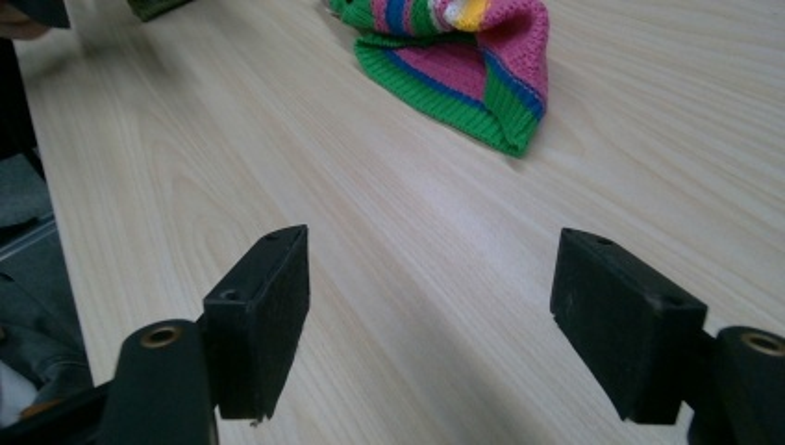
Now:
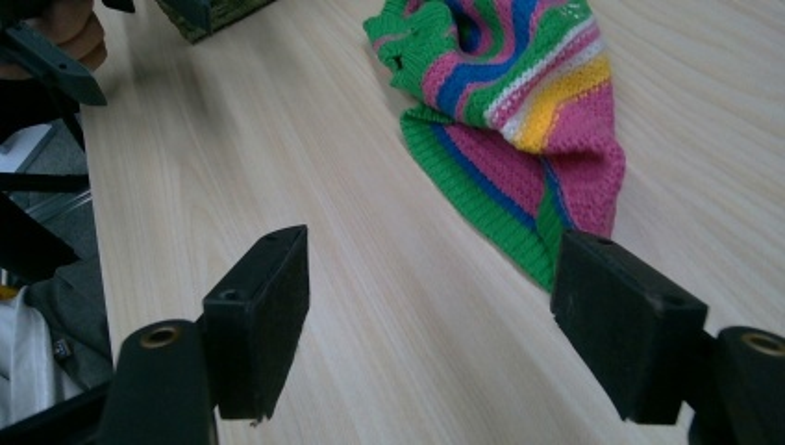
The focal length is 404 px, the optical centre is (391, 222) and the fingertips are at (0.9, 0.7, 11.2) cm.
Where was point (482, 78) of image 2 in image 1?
out of view
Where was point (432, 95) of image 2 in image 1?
[381, 10]
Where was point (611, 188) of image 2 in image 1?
[540, 34]
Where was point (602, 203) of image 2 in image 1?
[535, 48]
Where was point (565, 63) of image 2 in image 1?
out of view
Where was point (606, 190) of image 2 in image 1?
[536, 37]
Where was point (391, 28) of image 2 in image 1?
out of view
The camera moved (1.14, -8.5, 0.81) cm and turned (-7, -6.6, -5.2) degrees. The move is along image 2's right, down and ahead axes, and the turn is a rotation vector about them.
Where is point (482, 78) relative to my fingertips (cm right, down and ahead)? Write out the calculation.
In image 1: out of view, so can't triangulate
Depth by eye ≈ 19.0 cm
Right of the camera = (x − centre x) × depth / focal length = (482 − 391) × 19.0 / 404 = 4.3 cm
Down from the camera = (y − centre y) × depth / focal length = (78 − 222) × 19.0 / 404 = -6.8 cm
Offset = (right, down, depth) − fingertips = (4.3, -6.8, 19.0) − (0.9, 0.7, 11.2) = (3.4, -7.5, 7.8) cm
Between the fingers? no
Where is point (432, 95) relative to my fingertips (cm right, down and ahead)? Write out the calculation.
In image 1: (381, 10)
Lens distortion: small
With the camera's turn undone = (381, 10) rotated by (7, 6.6, 5.2) degrees = (452, -57)
Shift in y = -57 − 95 = -152 px
Pixels from centre = -57 − 222 = -279 px
Depth = (focal length × move down − pixels from centre × move ahead) / shift = (404 × (-8.5) − (-279) × 0.81) / (-152) = (-3434 − (-225.99)) / (-152) = -3208.01 / (-152) = 21.1 cm
Right of the camera = (x − centre x) × depth / focal length = (432 − 391) × 21.1 / 404 = 2.1 cm
Down from the camera = (y − centre y) × depth / focal length = (95 − 222) × 21.1 / 404 = -6.6 cm
Offset = (right, down, depth) − fingertips = (2.1, -6.6, 21.1) − (0.9, 0.7, 11.2) = (1.2, -7.3, 9.9) cm
Between the fingers? no
